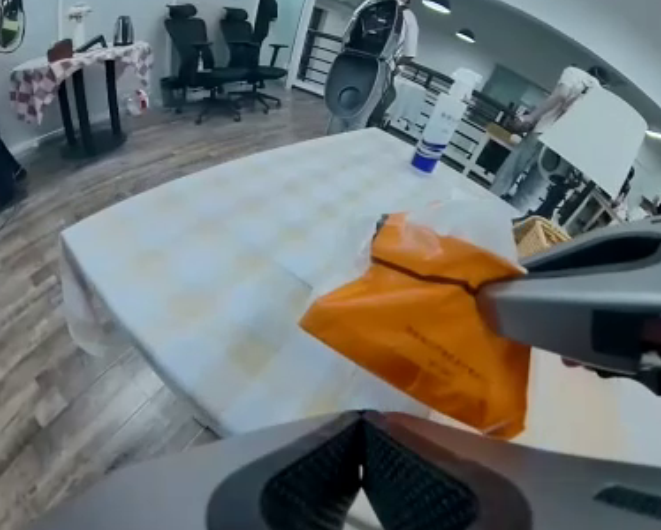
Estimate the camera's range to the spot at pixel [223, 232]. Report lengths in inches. Roughly 11.4 inches from the viewpoint.
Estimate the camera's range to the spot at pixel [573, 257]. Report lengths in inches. Roughly 4.0 inches from the viewpoint.
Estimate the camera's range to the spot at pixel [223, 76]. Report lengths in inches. Roughly 89.8 inches from the viewpoint.
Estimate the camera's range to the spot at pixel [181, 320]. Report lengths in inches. Roughly 8.1 inches from the viewpoint.
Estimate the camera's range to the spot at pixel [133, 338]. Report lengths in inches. Roughly 7.5 inches from the viewpoint.
